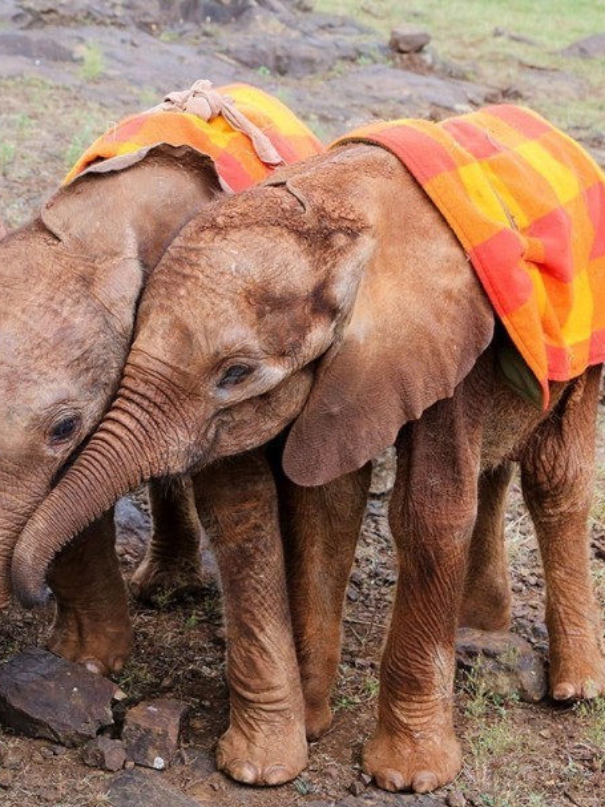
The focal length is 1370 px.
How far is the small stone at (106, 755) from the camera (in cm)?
427.0
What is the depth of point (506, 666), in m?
4.96
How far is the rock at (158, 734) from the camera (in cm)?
435.5
